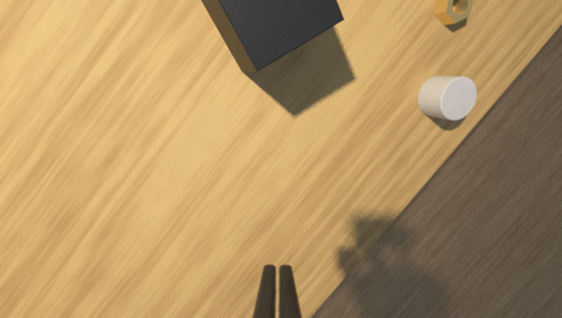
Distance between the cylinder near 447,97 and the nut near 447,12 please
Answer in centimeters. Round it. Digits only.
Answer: 7
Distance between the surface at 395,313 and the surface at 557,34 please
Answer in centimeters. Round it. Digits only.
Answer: 133
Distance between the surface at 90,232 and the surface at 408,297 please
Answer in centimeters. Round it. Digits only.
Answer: 143
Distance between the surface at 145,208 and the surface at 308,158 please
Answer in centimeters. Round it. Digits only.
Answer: 15
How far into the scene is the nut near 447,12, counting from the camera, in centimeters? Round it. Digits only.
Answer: 24
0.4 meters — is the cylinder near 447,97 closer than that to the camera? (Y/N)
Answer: Y
